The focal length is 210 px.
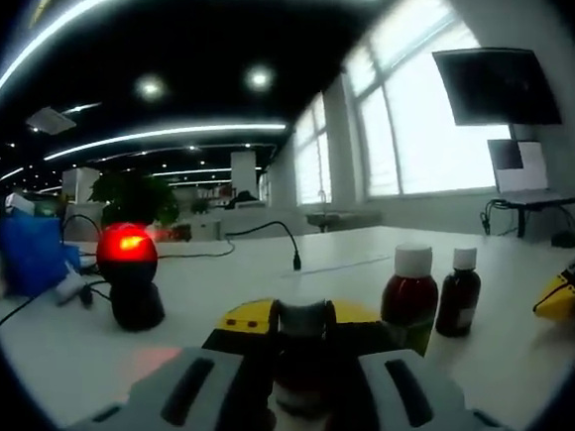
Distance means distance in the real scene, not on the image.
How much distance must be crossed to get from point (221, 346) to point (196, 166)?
529.2 centimetres

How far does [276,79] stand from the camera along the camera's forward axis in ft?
8.492

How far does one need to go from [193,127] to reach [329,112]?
2.385 metres

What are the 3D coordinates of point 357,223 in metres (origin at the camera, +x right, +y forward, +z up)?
(0.753, 2.178, -0.086)

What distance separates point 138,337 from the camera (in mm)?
188

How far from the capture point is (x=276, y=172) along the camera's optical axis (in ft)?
18.191

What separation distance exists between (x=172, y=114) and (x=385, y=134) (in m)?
3.136

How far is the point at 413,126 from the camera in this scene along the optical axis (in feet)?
4.795

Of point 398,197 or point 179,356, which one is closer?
point 179,356

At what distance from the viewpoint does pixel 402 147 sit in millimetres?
1645

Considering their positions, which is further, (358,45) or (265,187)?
(265,187)

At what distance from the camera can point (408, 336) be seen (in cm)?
11.7

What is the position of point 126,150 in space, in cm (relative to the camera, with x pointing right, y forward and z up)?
(-335.5, 324.2, 133.5)

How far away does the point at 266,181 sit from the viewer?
18.630 feet

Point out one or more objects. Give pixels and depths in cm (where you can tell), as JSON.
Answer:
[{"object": "blue bag", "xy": [27, 254]}, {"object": "medicine bottle", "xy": [302, 364], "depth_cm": 10.4}, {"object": "white table", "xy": [61, 353]}]

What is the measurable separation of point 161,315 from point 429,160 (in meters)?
1.838

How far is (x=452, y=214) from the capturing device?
1.180 meters

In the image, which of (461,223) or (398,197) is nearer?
(461,223)
